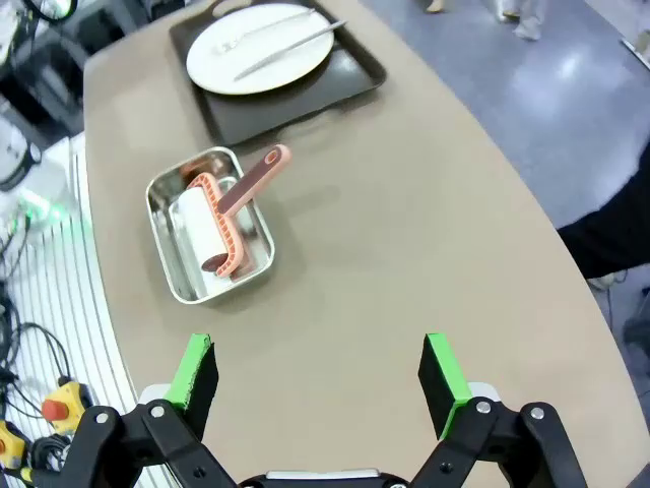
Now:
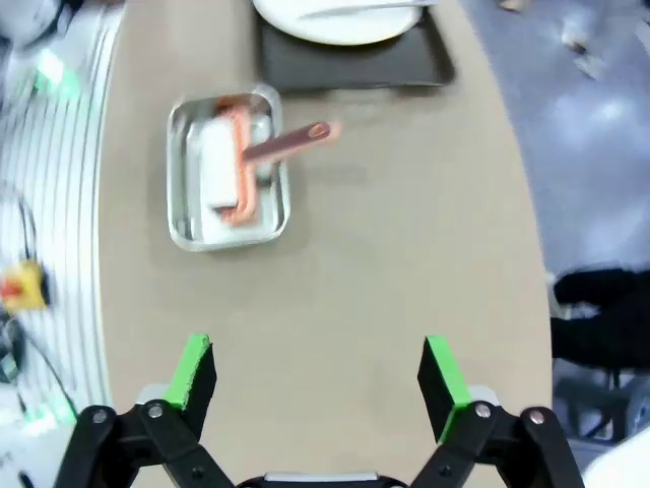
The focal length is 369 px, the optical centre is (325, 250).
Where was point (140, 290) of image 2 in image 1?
[164, 361]
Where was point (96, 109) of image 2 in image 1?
[88, 222]
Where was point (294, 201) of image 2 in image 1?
[278, 235]
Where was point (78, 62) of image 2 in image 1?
[61, 185]
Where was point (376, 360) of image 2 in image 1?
[407, 356]
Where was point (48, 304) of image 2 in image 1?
hidden
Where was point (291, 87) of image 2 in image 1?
[246, 139]
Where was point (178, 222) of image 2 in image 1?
[178, 285]
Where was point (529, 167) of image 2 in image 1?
[511, 146]
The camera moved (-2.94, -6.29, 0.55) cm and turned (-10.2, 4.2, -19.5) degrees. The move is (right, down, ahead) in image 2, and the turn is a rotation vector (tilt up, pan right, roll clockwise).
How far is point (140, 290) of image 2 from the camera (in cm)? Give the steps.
Same point in image 1: (164, 361)
Lens distortion: too large to triangulate
Estimated depth ≈ 40.4 cm
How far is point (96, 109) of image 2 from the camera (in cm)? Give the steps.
Same point in image 1: (88, 222)
Lens distortion: too large to triangulate
Estimated depth ≈ 56.9 cm
